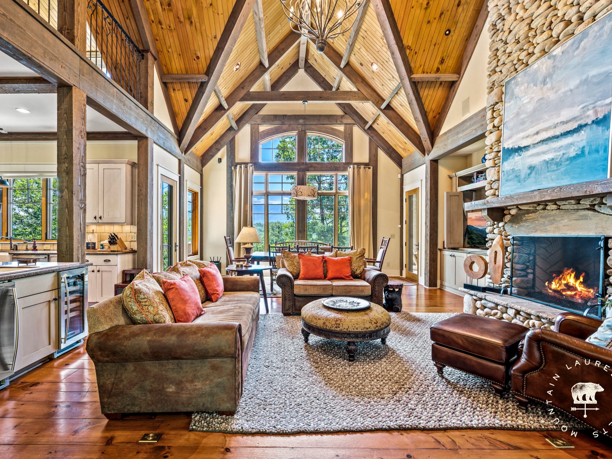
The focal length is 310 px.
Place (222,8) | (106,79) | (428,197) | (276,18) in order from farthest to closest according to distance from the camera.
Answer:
(428,197) → (276,18) → (222,8) → (106,79)

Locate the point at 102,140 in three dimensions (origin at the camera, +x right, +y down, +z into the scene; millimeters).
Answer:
(-3387, -1477, 5015)

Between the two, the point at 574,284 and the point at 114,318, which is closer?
the point at 114,318

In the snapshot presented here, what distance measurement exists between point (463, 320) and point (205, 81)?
16.7ft

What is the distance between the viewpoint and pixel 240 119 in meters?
7.93

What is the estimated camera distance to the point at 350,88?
7.75 m

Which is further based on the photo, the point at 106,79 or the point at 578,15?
the point at 106,79

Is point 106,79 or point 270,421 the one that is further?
point 106,79

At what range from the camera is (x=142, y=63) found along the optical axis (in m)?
4.80

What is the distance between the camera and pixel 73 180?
2.94m

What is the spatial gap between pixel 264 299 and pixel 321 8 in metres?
3.55

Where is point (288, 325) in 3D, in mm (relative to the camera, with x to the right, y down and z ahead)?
(-224, 1202, 3873)

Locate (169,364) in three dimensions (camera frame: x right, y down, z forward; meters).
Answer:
(-0.85, 0.83, 1.88)

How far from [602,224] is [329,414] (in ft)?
9.51

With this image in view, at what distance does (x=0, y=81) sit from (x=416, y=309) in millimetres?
5867

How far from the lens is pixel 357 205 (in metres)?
8.54

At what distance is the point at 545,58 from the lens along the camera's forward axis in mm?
3248

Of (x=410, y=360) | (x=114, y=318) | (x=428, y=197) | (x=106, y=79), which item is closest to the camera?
(x=114, y=318)

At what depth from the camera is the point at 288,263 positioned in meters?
4.68

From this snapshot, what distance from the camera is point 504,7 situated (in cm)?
391

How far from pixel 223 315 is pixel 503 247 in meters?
3.26

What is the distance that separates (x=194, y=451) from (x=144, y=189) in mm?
4137

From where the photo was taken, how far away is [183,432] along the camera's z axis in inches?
71.5
